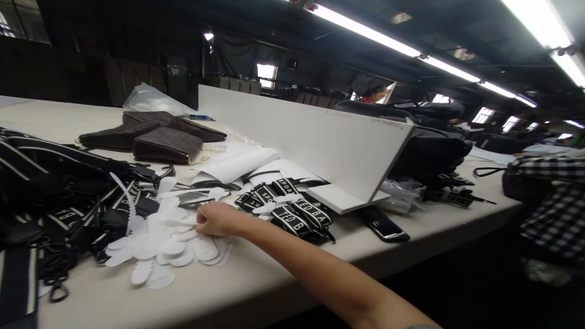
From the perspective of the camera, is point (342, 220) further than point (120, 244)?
Yes

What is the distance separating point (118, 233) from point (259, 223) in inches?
9.10

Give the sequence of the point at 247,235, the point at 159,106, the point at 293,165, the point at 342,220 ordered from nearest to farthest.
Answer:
the point at 247,235 < the point at 342,220 < the point at 293,165 < the point at 159,106

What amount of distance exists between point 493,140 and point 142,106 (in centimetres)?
427.5

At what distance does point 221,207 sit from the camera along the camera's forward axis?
13.78 inches

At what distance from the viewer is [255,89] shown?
4.65 m

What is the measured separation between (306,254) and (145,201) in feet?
1.15

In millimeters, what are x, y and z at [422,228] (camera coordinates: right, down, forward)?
(343, 224, 528)

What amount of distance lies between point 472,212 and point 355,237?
1.766 feet

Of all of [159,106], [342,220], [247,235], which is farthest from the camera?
[159,106]

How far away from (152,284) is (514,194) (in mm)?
1456

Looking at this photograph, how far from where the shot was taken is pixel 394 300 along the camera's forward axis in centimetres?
21.0

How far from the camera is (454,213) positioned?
669 millimetres

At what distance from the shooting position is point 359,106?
1.45m

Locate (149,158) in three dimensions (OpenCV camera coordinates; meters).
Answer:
(-0.444, -0.024, 0.645)

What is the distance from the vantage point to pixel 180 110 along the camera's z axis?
4.926 ft

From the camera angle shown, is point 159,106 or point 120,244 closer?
point 120,244

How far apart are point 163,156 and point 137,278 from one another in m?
0.49

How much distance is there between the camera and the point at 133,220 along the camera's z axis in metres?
0.35

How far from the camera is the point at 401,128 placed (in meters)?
0.41

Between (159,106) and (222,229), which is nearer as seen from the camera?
(222,229)

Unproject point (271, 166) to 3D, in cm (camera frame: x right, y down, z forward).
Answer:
(-6.3, 0.9, 62.6)

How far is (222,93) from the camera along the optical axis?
3.853ft
